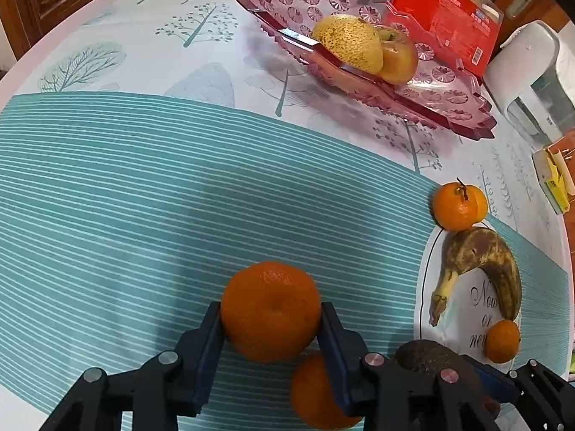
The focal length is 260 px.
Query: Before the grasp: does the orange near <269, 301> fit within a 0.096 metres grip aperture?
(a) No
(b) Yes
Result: b
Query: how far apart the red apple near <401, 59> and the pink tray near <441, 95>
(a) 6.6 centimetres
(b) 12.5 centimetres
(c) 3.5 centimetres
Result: a
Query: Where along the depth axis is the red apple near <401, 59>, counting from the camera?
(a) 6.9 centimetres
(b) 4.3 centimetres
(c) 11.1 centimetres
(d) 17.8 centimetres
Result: d
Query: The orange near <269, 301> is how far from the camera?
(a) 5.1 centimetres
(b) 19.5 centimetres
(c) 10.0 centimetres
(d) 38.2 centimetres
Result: c
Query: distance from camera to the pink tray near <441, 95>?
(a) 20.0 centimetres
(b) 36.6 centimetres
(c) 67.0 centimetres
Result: a
